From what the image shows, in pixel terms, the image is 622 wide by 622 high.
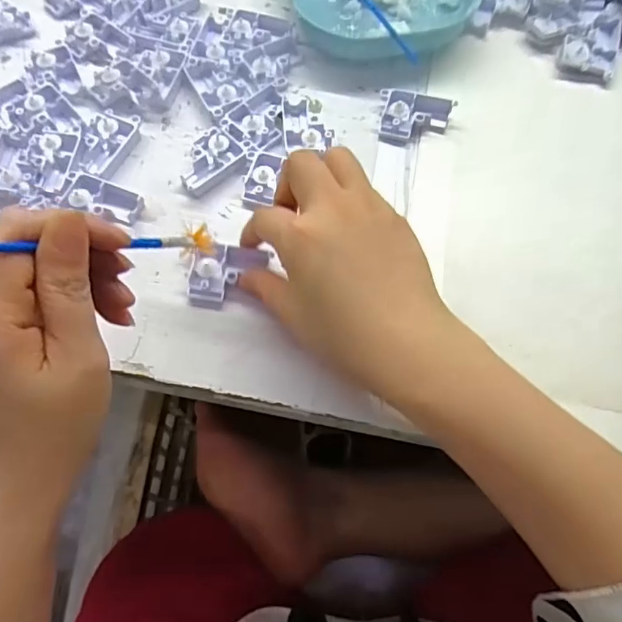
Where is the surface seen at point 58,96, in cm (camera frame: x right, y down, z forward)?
(-17.6, -14.9, 36.7)

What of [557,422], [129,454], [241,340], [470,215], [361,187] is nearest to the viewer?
[557,422]

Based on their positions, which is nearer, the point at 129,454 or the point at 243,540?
the point at 243,540

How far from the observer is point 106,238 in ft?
0.710

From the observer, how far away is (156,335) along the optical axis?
12.21 inches

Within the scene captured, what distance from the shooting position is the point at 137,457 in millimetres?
588

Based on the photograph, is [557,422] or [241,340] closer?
[557,422]

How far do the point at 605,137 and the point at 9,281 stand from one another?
1.256ft

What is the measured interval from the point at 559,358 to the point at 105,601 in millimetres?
409

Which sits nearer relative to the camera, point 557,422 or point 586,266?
point 557,422

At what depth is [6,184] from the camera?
33.9cm

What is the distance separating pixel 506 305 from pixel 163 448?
554 mm

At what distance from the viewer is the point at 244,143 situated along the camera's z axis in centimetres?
35.4

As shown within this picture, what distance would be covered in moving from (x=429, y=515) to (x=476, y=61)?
37.7 centimetres

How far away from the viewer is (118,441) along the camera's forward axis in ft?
1.922

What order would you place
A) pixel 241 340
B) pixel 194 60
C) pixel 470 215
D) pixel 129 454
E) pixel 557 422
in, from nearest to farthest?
pixel 557 422 → pixel 241 340 → pixel 470 215 → pixel 194 60 → pixel 129 454

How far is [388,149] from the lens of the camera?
1.206ft

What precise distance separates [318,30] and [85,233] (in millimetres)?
290

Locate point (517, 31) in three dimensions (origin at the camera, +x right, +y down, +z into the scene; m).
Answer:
(0.161, -0.218, 0.410)

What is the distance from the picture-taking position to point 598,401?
30.0 centimetres

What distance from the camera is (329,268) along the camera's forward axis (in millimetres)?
239

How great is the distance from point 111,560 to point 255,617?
0.169 m

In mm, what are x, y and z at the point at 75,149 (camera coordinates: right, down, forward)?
(-157, -107, 349)
